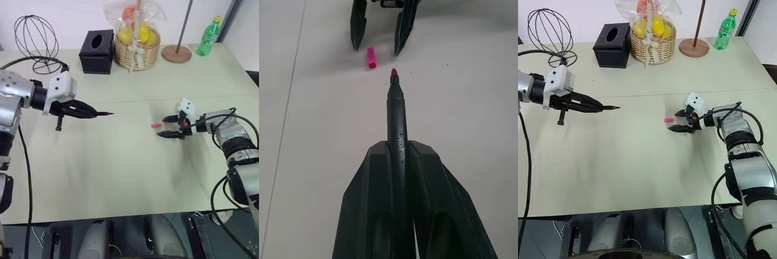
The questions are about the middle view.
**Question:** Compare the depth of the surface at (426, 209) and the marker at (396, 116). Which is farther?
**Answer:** The marker at (396, 116).

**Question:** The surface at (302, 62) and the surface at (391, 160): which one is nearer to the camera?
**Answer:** The surface at (391, 160).

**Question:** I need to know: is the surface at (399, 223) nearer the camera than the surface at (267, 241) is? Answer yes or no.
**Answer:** Yes.

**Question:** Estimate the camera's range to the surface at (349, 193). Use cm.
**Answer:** 6.7cm.

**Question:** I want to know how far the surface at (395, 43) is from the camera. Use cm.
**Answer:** 27.0cm.

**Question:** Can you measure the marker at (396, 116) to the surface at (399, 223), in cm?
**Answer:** 4.6cm.

